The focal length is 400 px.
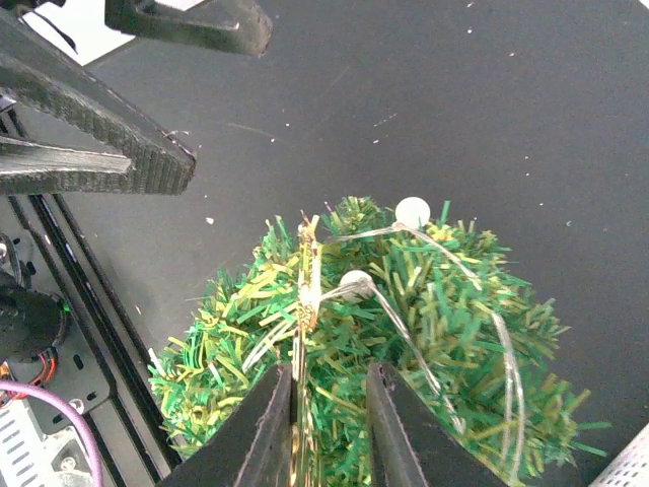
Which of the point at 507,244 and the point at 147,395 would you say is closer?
the point at 147,395

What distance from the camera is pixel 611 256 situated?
410 millimetres

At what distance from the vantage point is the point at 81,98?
8.9 centimetres

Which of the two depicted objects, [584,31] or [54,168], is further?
[584,31]

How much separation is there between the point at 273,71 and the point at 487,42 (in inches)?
10.29

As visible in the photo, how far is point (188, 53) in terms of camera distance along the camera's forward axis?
473 mm

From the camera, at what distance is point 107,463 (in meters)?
0.361

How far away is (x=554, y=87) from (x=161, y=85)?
0.460m

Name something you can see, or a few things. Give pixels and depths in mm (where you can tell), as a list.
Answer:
- flat gold ornament (307, 274)
- tree (426, 335): 144 mm

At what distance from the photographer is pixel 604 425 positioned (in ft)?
1.210

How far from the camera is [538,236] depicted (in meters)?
0.416

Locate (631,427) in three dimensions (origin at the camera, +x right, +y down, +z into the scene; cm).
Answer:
(29.2, 17.2, 36.9)

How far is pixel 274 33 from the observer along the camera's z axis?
1.575 ft

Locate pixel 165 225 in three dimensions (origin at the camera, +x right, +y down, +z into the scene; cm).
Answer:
(-16.3, -2.0, 41.8)

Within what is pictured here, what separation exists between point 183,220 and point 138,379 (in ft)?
0.538

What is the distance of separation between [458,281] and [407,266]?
0.104 feet

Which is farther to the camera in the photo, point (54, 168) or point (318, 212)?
point (318, 212)

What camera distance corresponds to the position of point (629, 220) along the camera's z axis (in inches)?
16.53
